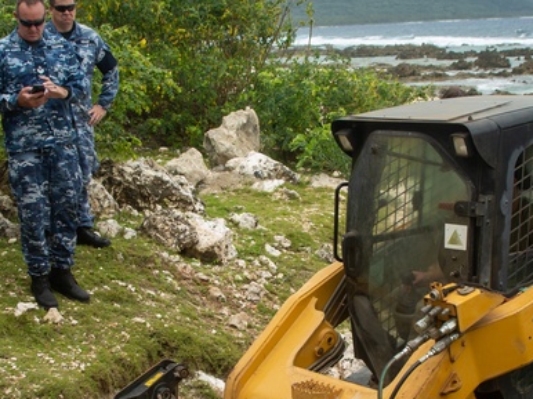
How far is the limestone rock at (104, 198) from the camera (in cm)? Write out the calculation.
Opposite edges: (90, 180), (114, 216)
Actual span: about 33.3 cm
Span in pixels = sqrt((114 - 90)^2 + (216 - 180)^2) = 43 px
Focal length: about 1120 px
Distance = focal length * actual span / span in pixels = 1120 * 33.3 / 43 = 867.3 cm
